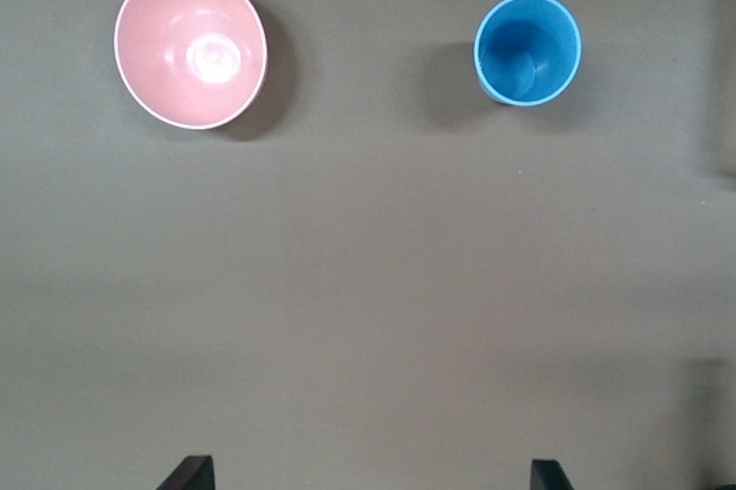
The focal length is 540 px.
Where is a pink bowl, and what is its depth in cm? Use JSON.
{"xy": [189, 36], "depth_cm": 50.6}
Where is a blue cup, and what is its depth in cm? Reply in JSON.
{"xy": [528, 43], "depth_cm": 49.4}
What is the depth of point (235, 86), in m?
0.51
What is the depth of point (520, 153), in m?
0.54
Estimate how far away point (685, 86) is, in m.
0.52
